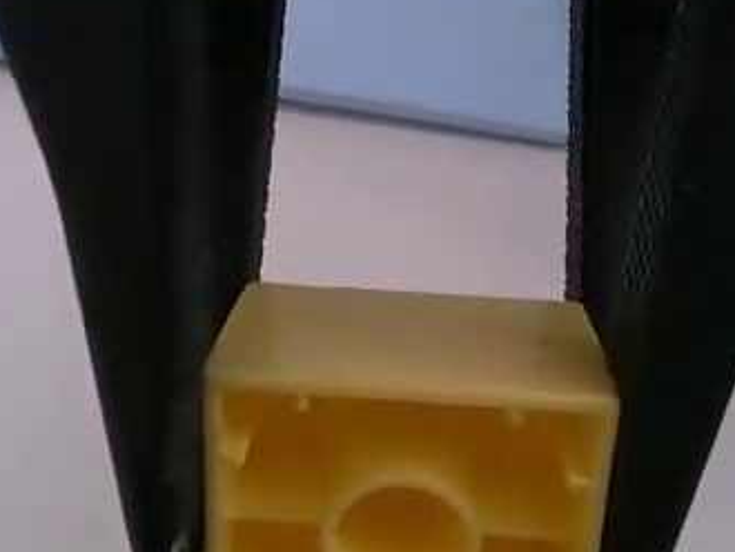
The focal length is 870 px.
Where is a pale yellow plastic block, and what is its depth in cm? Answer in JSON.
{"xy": [410, 444], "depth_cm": 6.8}
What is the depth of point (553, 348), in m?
0.073
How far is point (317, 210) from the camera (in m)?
0.423
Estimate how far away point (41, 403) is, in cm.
31.8
